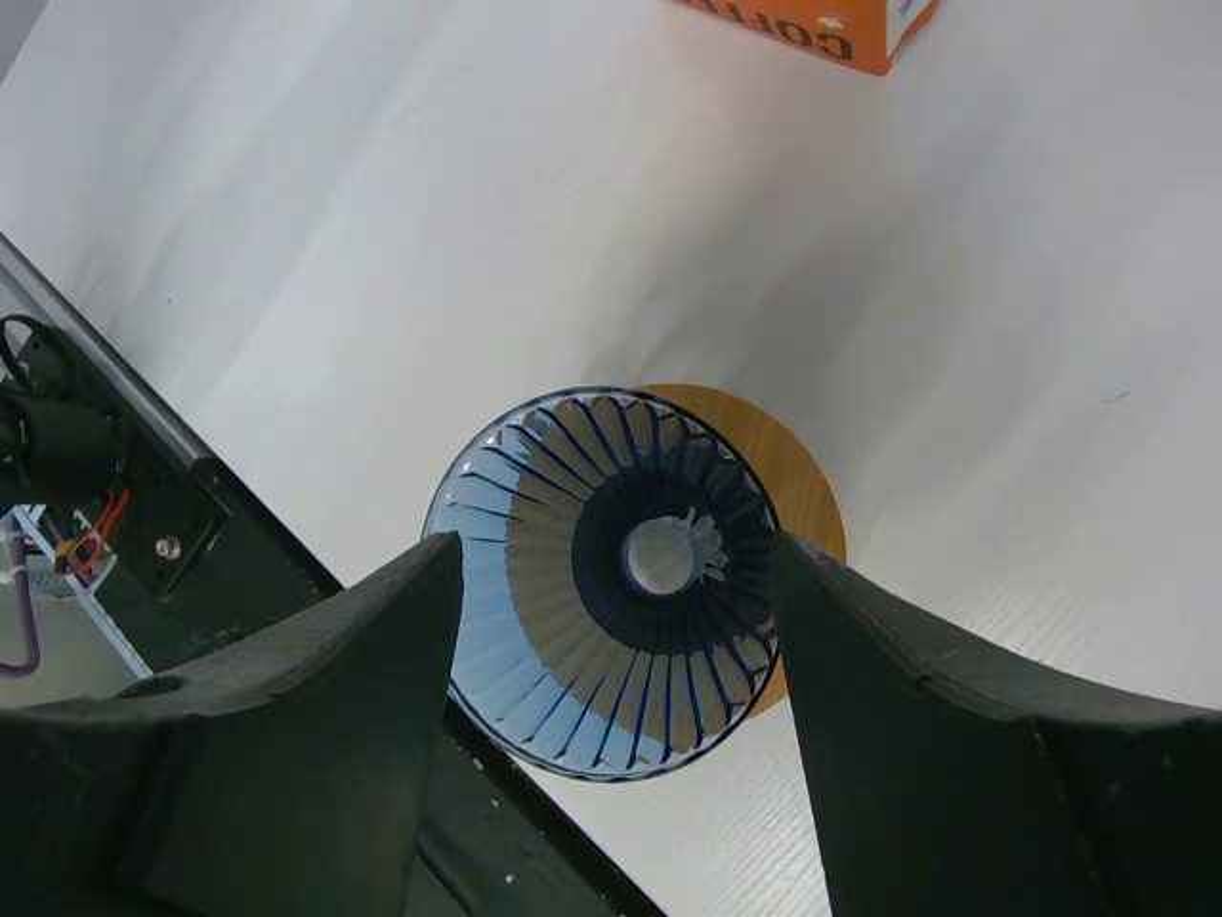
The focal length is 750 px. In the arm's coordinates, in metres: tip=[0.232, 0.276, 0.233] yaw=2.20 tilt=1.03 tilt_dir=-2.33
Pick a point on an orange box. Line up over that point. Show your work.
Orange box: at (854, 33)
Where the gripper would land: (707, 549)
Gap right in the image ≈ 0.054 m
Gap up in the image ≈ 0.217 m
Image right, in the arm's axes = (cos(yaw), sin(yaw)) = (cos(2.20), sin(2.20)) = (-0.589, 0.808)
Image up, in the arm's axes = (-sin(yaw), cos(yaw)) = (-0.808, -0.589)
Move = gap right · image right + gap up · image up = 0.054 · (-0.589, 0.808) + 0.217 · (-0.808, -0.589) = (-0.207, -0.084) m
New position = tip + move = (0.232, 0.276) + (-0.207, -0.084) = (0.025, 0.192) m
Length of the move = √((-0.207)² + (-0.084)²) = 0.223 m
Lined up before the move (within 0.02 m)? 0.223 ≥ 0.02, so no
